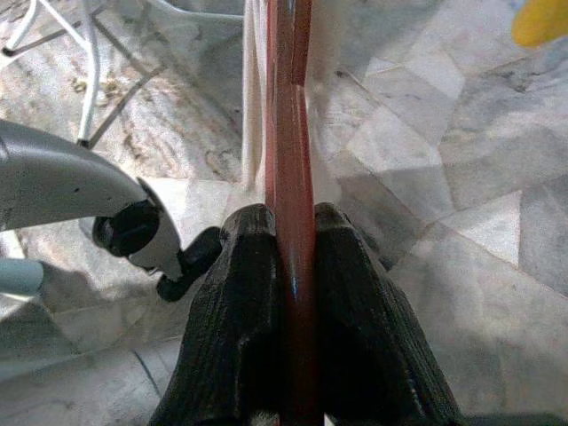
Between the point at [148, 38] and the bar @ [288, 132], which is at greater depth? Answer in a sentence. The more distant is the point at [148, 38].
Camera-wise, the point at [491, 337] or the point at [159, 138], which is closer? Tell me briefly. The point at [491, 337], it seems.
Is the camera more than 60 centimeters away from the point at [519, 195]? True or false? true
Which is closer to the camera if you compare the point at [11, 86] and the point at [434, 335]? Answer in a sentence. The point at [434, 335] is nearer the lens.
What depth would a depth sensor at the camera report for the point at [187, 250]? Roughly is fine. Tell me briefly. Approximately 76 centimeters.
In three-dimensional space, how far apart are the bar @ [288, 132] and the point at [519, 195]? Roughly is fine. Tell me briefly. Straight line: 84 centimeters.
